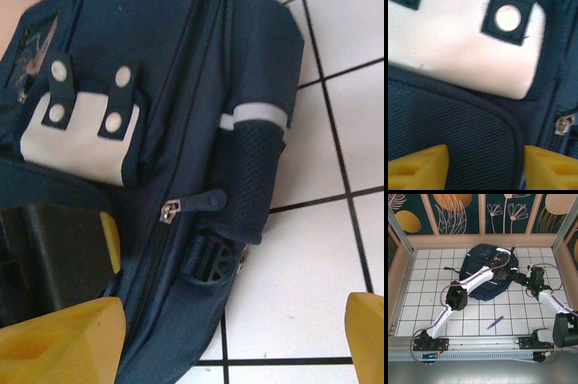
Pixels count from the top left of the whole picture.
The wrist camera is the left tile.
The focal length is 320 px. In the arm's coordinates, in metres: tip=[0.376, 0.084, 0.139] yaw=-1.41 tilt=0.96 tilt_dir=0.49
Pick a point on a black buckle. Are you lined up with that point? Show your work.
Black buckle: pixel (209, 264)
Going straight down, the gripper lands at: (316, 324)
Error right in the picture ≈ -0.050 m
Error up in the picture ≈ 0.033 m
Picture right, in the arm's axes = (cos(yaw), sin(yaw)) = (cos(-1.41), sin(-1.41)) = (0.160, -0.987)
Picture up, in the arm's axes = (-sin(yaw), cos(yaw)) = (0.987, 0.160)
Move = error right × picture right + error up × picture up = -0.050 × (0.160, -0.987) + 0.033 × (0.987, 0.160) = (0.025, 0.055) m
Goal = tip + move = (0.376, 0.084) + (0.025, 0.055) = (0.401, 0.139) m
Distance to move = √(0.025² + 0.055²) = 0.060 m
Lined up (within 0.02 m)? 0.060 ≥ 0.02, so no
